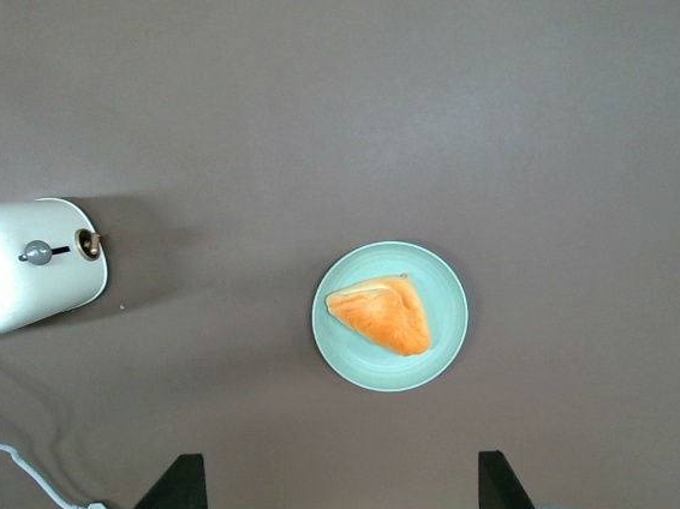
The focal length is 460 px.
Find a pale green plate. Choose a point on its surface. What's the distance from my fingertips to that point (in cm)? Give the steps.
Where the fingertips would meet: at (346, 448), depth ≈ 15.5 cm
Pale green plate: at (363, 363), depth ≈ 61.8 cm
Forward = object depth - fingertip depth = 61.8 - 15.5 = 46.3 cm
Right of the fingertips ≈ -0.6 cm
Down from the fingertips ≈ 4.6 cm
Straight-line distance = √(forward² + right² + down²) = √(46.3² + (-0.6)² + 4.6²) = 46.5 cm
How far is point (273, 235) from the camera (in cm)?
59.0
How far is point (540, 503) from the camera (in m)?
0.677
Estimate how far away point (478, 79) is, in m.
0.558
